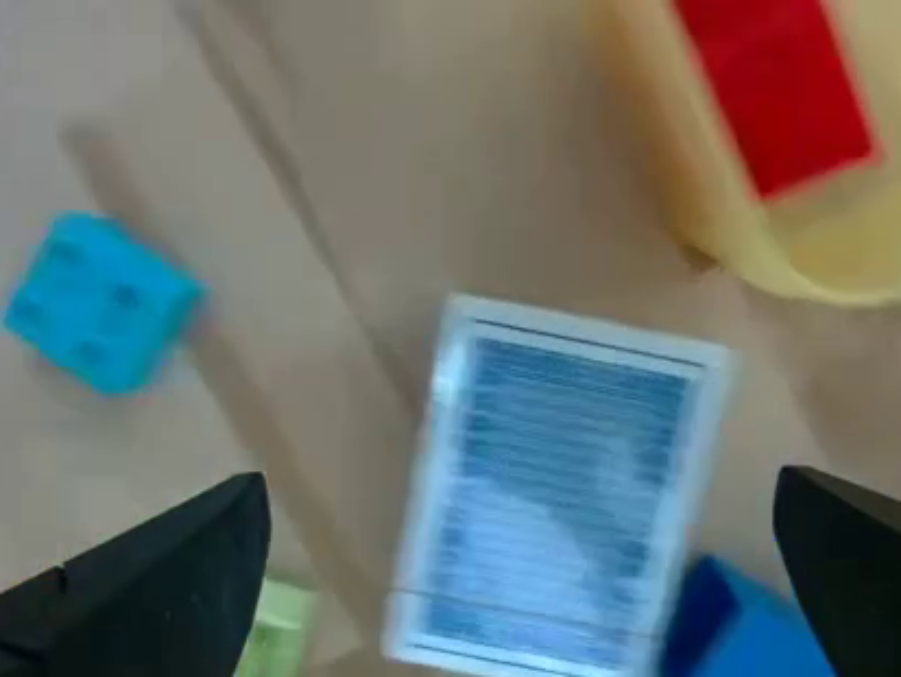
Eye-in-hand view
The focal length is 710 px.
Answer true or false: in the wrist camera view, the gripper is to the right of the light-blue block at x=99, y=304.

True.

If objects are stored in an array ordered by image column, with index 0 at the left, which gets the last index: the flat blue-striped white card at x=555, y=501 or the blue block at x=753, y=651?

The blue block.

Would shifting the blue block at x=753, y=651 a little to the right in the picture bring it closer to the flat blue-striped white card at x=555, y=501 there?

No.

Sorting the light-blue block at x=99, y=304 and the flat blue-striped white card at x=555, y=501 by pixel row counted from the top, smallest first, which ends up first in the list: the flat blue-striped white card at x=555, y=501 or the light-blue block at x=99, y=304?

The light-blue block.

